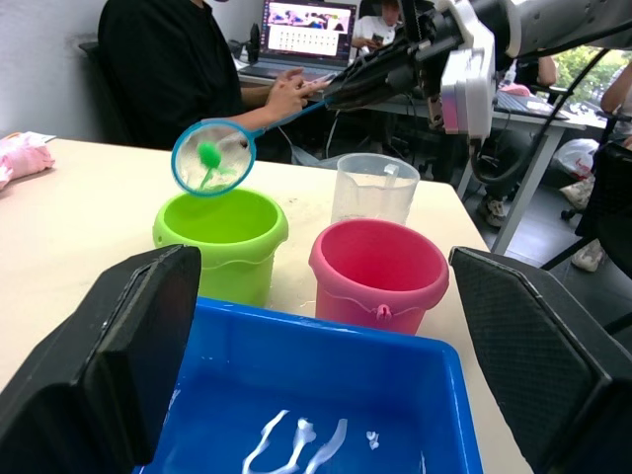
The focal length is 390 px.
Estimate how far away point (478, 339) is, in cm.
8.8
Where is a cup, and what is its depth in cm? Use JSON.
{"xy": [215, 229], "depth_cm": 36.4}
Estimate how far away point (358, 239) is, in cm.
34.1
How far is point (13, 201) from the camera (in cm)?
52.3
